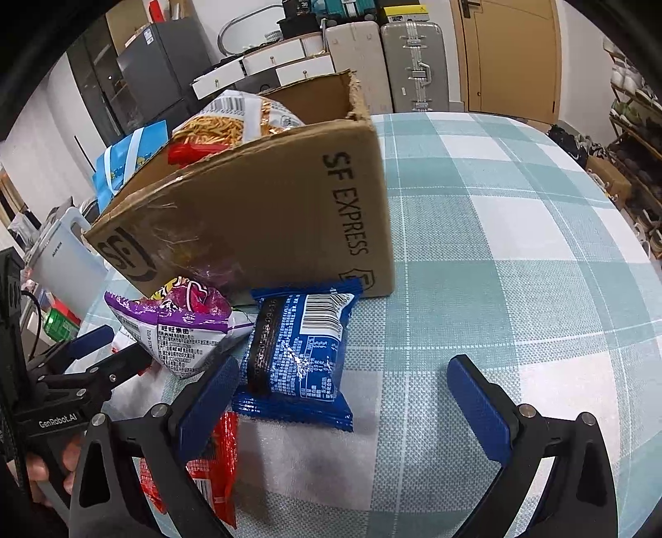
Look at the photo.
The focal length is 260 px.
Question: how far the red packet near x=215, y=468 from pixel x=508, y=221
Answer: 0.290 m

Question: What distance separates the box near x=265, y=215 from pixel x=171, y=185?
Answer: 0.053 m

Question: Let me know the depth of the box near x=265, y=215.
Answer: 0.114 m

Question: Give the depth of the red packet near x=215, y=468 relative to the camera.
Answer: 0.102 m

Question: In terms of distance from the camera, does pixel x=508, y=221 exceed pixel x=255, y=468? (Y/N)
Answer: Y

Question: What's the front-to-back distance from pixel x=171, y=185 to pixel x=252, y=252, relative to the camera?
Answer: 0.039 m

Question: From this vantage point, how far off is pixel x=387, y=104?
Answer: 1.529 m

